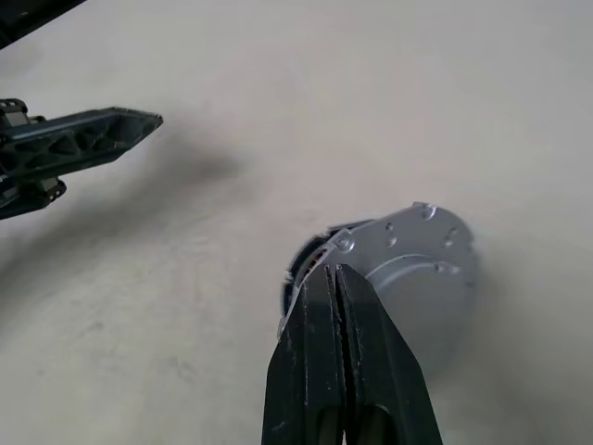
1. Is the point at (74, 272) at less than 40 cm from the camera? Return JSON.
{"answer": true}
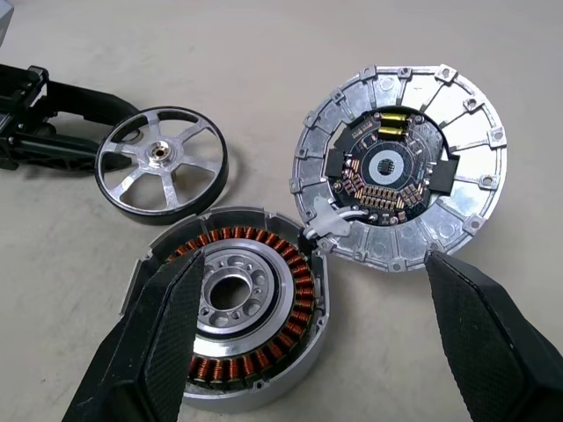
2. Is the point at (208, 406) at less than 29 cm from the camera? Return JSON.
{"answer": true}
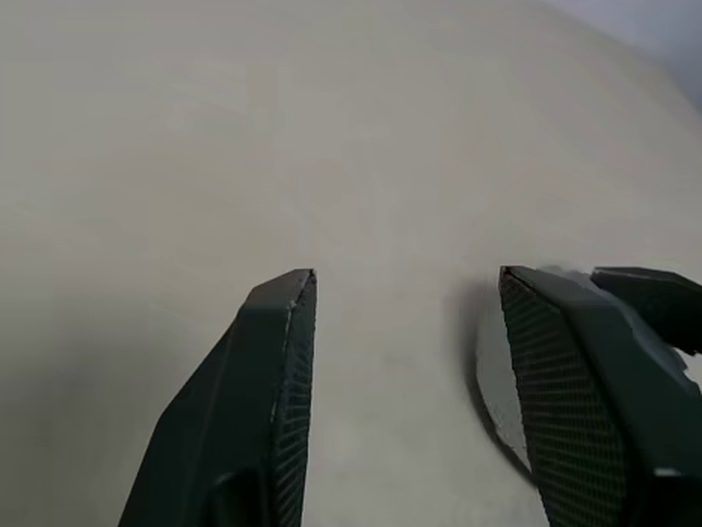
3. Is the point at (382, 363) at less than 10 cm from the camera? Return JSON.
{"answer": false}
